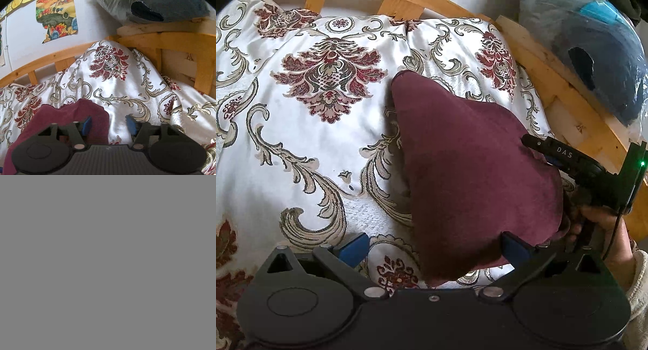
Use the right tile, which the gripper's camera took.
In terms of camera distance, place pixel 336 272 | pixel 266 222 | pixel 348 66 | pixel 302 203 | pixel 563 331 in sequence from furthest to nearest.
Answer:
pixel 348 66 → pixel 302 203 → pixel 266 222 → pixel 336 272 → pixel 563 331

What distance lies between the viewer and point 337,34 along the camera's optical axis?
27.3 cm

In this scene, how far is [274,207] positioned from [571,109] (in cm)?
62.0

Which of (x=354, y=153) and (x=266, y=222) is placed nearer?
(x=266, y=222)

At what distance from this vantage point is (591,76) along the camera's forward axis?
0.30 m

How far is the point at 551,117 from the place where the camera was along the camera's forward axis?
48.4cm

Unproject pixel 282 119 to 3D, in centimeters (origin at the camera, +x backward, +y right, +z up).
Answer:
(-17.3, -17.2, 7.6)

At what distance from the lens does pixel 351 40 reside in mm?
272

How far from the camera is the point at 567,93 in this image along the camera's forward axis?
0.41 meters

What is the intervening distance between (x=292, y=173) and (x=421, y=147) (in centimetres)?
13.0

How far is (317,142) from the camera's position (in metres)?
0.19

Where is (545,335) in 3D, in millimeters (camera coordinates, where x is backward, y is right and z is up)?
(-36, 29, -39)

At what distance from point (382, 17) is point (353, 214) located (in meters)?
0.47

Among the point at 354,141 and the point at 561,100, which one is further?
the point at 561,100

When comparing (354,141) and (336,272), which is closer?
(336,272)

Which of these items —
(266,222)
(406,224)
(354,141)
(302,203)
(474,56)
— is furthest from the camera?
(474,56)

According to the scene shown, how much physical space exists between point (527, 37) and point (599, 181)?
0.57 m

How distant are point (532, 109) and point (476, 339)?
20.98 inches

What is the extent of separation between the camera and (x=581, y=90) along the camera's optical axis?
1.249 ft

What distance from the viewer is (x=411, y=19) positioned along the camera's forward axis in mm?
413

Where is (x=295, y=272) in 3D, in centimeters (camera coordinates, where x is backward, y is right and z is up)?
(-6.3, -5.7, -3.5)

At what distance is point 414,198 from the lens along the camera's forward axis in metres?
0.18

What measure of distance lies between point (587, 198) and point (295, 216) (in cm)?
31.4
